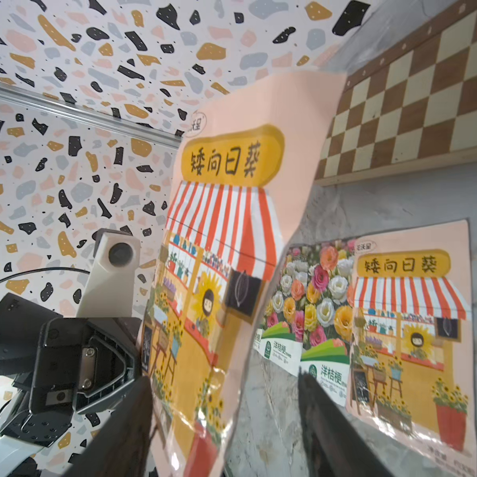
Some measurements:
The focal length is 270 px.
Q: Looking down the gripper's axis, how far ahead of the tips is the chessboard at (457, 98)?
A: Close to 16.5 centimeters.
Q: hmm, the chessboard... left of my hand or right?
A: Right, that's it.
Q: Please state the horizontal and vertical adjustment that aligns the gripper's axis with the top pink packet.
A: Move the gripper 0.8 centimeters right and 6.8 centimeters up.
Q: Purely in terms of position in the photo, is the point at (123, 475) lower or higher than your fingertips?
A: The point at (123, 475) is lower in the photo.
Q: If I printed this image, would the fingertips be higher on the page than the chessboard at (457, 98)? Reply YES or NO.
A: NO.
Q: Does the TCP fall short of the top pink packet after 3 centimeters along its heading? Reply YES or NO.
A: YES.
